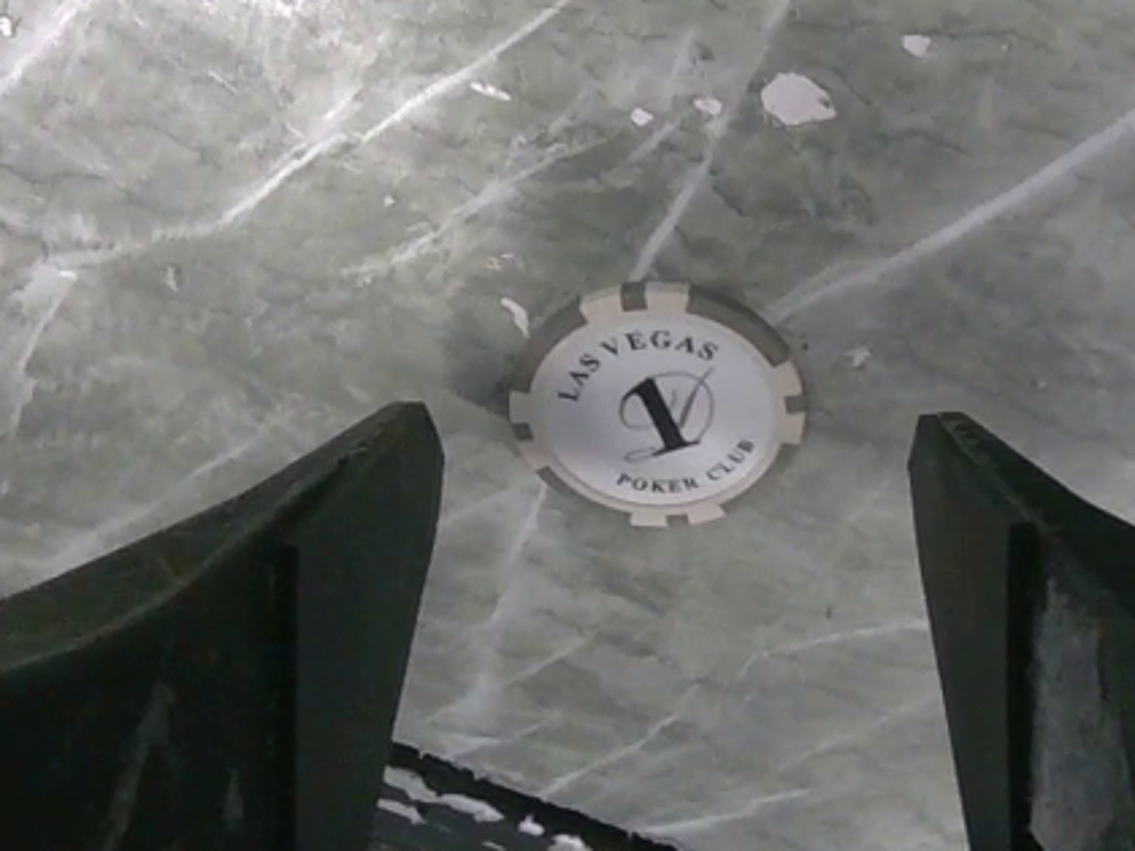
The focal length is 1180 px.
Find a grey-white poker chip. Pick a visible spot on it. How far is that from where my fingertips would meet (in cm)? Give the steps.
Where the fingertips would meet: at (674, 438), depth: about 14.9 cm
Grey-white poker chip: at (654, 391), depth: about 15.9 cm
Forward = object depth - fingertip depth = 15.9 - 14.9 = 1.0 cm
Right of the fingertips: about -0.3 cm
Down from the fingertips: about -0.5 cm
Distance = sqrt(forward^2 + right^2 + down^2) = sqrt(1.0^2 + (-0.3)^2 + (-0.5)^2) = 1.2 cm
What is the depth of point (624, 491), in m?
0.169
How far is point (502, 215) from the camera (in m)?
0.147
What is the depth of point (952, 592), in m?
0.126
